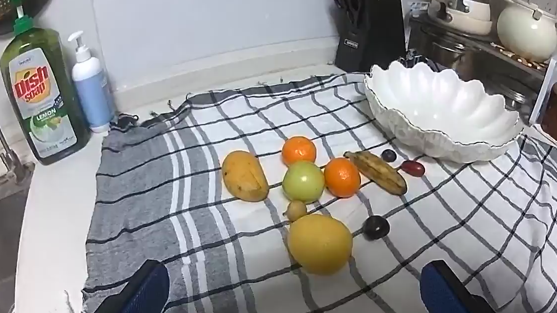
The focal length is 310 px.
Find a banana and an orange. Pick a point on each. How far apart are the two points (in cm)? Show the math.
Banana: at (368, 163), depth ≈ 38.3 cm
Orange: at (343, 179), depth ≈ 34.4 cm
Gap across the image ≈ 4.3 cm
Depth gap = 38.3 - 34.4 = 3.9 cm
Total distance = √(gap across the image² + depth gap²) = √(4.3² + 3.9²) = 5.8 cm
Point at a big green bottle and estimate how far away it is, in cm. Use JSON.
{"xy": [50, 123], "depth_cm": 36.9}
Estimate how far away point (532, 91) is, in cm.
60.0
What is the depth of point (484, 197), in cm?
36.8
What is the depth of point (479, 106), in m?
0.51
